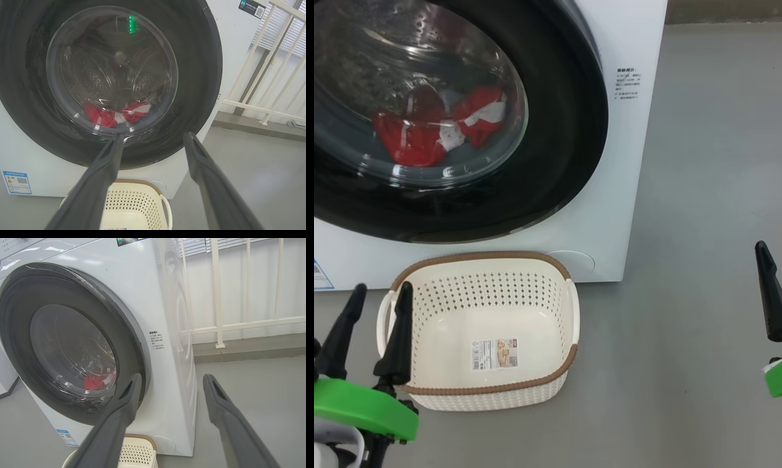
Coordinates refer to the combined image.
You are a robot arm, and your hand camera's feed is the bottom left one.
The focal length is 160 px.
> Say the depth of the white barred railing near 266,323. (in centimetres) A rough figure will do.
100
> For this image, determine the depth of the white box-shaped washing machine near 170,302. (in centimetres) A rough figure will do.
38
> Depth reading at the spot at 31,434, in centimetres? A rough figure will do.
94
> How far is the spot at 112,317 away from the white box-shaped washing machine near 170,302, in centimetres? A rough figure will do.
15
> The spot at 202,254 — depth, in centimetres? A rough figure will do.
101
> Find the distance between the spot at 115,306 and the camera. (in centimetres) A rough figure will do.
34
